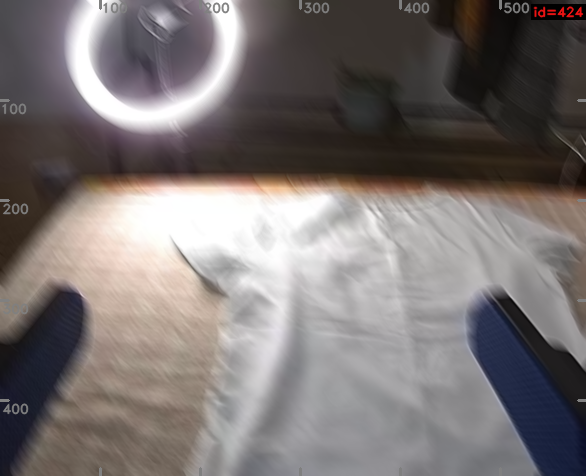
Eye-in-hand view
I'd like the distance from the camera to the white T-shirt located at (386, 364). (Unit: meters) 0.429
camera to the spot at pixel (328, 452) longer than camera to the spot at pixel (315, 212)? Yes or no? no
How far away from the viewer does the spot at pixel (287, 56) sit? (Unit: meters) 1.434
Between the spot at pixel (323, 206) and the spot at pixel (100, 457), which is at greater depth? spot at pixel (323, 206)
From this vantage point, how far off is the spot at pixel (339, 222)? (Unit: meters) 0.612
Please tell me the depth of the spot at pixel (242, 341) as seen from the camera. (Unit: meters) 0.451
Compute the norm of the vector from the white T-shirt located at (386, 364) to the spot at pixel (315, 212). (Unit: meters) 0.255
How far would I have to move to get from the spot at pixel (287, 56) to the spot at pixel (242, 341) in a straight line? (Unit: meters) 1.204
